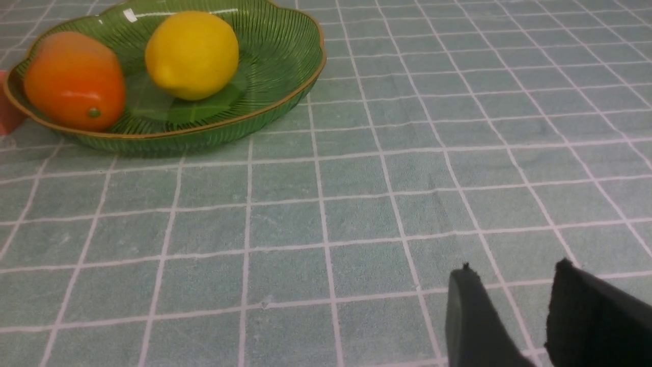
Q: Please give distance of point 207,83 from point 351,64. Report lengths in inches. Return JSON.
A: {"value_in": 5.8}
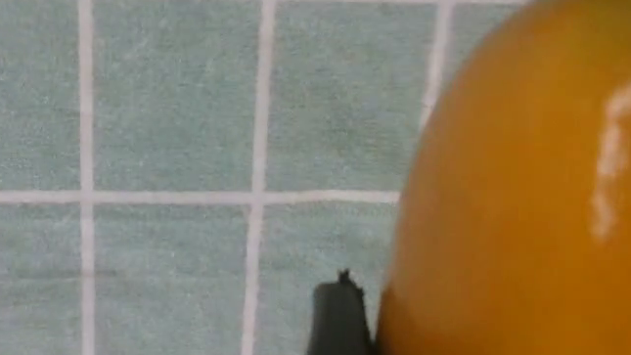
Q: Please give distance of point 35,8 from point 341,128. Report lengths in inches. Return JSON.
A: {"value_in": 2.8}
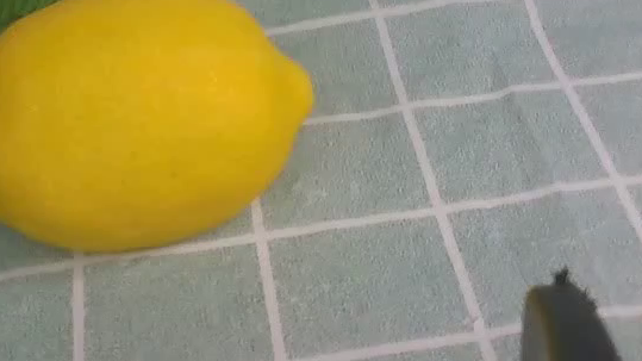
Q: Please give distance of point 309,341 from point 223,206. Report lengths in inches. Return JSON.
A: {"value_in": 1.5}
